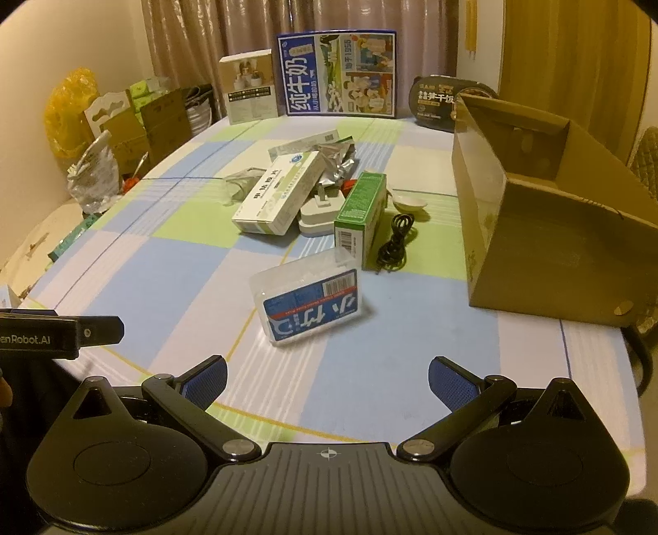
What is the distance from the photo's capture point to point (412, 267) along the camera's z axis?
1.008 feet

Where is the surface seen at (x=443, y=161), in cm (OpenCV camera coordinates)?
(20.2, -21.4, 47.9)

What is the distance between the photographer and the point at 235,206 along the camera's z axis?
0.419 metres

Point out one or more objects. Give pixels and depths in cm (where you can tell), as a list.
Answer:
- clear plastic box [308, 298]
- cardboard box [547, 230]: 18.5 cm

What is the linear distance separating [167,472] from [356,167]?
490 mm

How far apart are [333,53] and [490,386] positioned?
734 millimetres

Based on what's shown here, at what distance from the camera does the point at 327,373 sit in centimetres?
23.1

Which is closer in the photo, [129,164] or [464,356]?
[464,356]

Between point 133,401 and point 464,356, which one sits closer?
point 133,401

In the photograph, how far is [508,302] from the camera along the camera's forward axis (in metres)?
0.247

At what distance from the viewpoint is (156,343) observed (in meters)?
0.257

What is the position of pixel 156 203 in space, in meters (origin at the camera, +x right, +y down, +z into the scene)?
(-0.290, -0.138, 0.456)

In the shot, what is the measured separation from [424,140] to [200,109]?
1363mm

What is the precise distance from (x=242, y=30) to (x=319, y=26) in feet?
1.404

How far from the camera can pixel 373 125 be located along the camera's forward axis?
24.44 inches

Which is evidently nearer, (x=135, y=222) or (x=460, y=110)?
(x=460, y=110)

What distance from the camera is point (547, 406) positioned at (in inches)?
2.42

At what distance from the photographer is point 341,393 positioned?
219 mm
